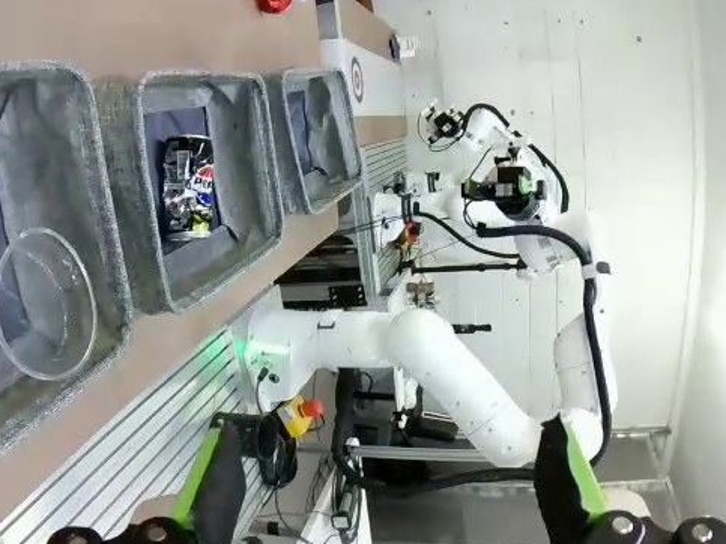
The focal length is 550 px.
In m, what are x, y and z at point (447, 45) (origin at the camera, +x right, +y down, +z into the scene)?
(0.599, -1.612, 3.627)

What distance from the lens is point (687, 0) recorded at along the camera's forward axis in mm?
3047

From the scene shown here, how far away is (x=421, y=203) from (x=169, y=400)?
5.307ft

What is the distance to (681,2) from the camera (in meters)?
3.063

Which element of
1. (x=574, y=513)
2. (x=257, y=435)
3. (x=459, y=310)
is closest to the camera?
(x=574, y=513)

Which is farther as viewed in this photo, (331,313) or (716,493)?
(716,493)

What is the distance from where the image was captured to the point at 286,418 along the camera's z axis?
110.3 cm

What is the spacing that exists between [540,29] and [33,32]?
12.248 feet

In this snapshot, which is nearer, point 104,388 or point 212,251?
point 104,388

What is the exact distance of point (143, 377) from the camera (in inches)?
20.79

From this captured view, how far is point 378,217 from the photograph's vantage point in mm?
2164

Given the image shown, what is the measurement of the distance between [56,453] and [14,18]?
1.210ft

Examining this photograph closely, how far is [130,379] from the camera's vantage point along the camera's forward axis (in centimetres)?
50.6

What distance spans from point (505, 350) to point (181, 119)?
3825 millimetres

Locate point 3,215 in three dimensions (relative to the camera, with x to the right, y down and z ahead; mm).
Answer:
(-273, -46, 351)

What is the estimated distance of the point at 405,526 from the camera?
11.129 ft

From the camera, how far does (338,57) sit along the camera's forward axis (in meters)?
1.864
